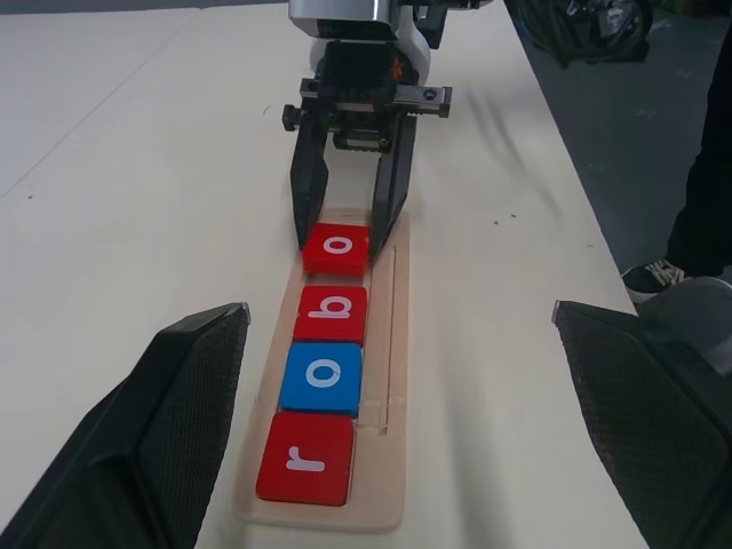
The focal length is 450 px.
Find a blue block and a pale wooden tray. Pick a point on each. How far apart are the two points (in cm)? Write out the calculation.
Blue block: at (321, 382), depth ~ 18.0 cm
Pale wooden tray: at (374, 508), depth ~ 15.2 cm
Offset in the image plane ~ 4.2 cm
Depth offset = 18.0 - 15.2 = 2.8 cm
Straight-line distance = sqrt(offset in the image plane**2 + depth offset**2) = sqrt(4.2**2 + 2.8**2) = 5.0 cm
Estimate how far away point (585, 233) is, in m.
0.246
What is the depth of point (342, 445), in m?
0.162
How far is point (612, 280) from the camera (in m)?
0.222
